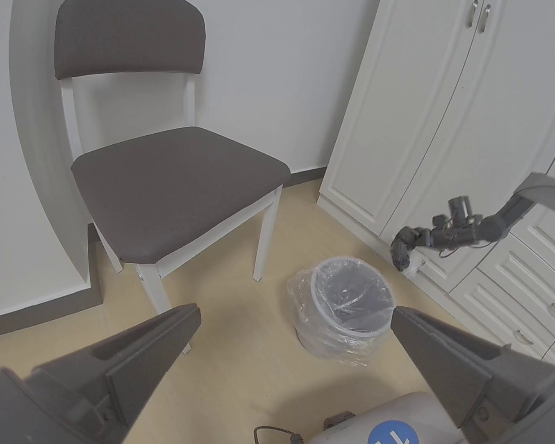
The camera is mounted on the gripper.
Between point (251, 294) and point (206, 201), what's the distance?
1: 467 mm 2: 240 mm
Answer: 1
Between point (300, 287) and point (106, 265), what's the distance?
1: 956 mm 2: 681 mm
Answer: 2
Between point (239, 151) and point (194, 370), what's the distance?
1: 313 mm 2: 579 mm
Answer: 2
